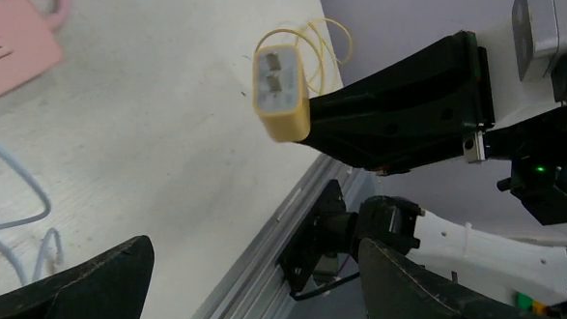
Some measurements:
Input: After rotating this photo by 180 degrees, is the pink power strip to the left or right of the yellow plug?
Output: right
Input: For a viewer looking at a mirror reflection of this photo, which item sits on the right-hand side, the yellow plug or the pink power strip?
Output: the pink power strip
